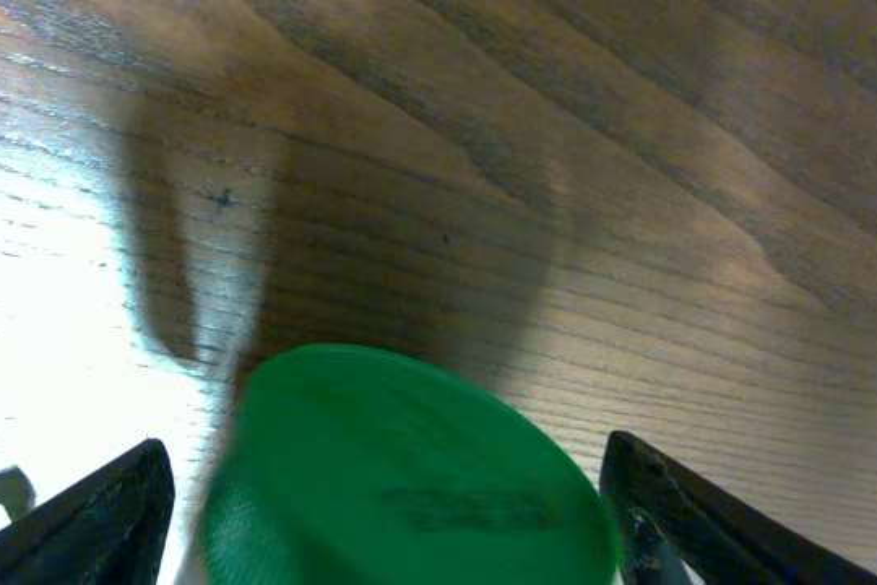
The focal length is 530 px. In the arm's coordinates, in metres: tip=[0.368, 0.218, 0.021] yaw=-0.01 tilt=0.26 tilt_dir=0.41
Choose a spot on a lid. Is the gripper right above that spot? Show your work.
Lid: at (405, 470)
Spot straight below the gripper: (346, 398)
Gap right in the image: about 0.003 m
Gap up in the image: about 0.010 m, ignoring height (the point only appears below the landing spot because of the viewpoint)
Image right, in the arm's axes = (cos(yaw), sin(yaw)) = (cos(-0.01), sin(-0.01)) = (1.000, -0.010)
Image up, in the arm's axes = (-sin(yaw), cos(yaw)) = (0.010, 1.000)
Move = gap right * image right + gap up * image up = 0.003 * (1.000, -0.010) + 0.010 * (0.010, 1.000) = (0.003, 0.010) m
Goal = tip + move = (0.368, 0.218) + (0.003, 0.010) = (0.371, 0.228) m
Distance to move = sqrt(0.003^2 + 0.010^2) = 0.010 m
Lined up (within 0.02 m)? 0.010 < 0.02, so yes
